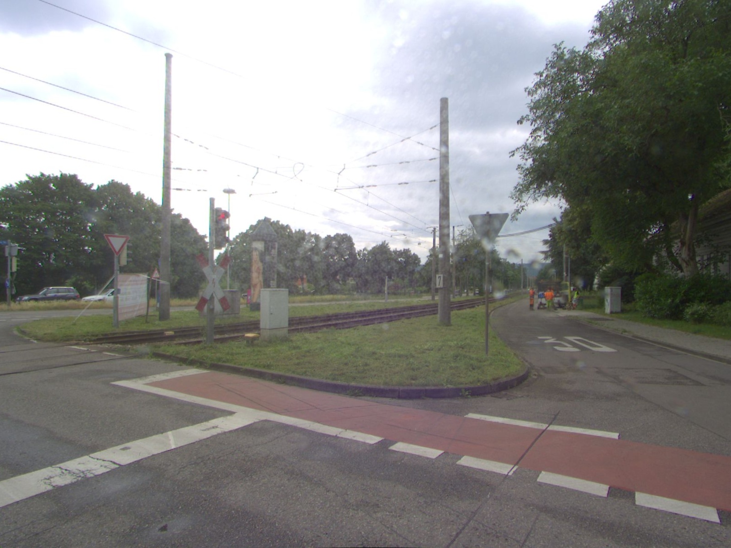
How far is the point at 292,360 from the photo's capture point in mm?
8513

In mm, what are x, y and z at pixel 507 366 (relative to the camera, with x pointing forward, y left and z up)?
(8382, -2678, -1678)

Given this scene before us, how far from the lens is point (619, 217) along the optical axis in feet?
80.0

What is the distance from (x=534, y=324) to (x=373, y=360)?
15.0 metres

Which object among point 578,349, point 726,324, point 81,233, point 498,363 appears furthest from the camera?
point 81,233

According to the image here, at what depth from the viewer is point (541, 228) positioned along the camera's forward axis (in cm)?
5058

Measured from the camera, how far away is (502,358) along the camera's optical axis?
29.2 feet

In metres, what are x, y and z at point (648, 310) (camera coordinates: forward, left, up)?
(21.14, -13.47, -1.69)

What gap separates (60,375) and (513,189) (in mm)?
22973

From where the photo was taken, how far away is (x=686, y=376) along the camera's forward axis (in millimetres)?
8286

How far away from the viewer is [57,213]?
4803 centimetres

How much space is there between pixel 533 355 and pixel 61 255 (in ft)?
189

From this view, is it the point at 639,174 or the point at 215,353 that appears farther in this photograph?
the point at 639,174

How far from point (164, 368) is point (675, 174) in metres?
20.4

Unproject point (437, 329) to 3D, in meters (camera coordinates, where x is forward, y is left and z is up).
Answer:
(16.31, -2.62, -1.93)

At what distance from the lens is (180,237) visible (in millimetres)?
59009

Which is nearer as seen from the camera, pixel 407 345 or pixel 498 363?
pixel 498 363

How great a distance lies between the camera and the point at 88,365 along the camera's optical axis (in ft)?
29.0

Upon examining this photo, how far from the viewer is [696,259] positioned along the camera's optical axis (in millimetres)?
19649

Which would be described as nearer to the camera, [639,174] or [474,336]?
[474,336]

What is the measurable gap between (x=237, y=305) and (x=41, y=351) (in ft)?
37.3

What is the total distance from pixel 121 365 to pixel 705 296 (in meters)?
21.6

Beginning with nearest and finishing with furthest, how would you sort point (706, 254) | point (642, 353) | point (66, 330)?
1. point (642, 353)
2. point (66, 330)
3. point (706, 254)
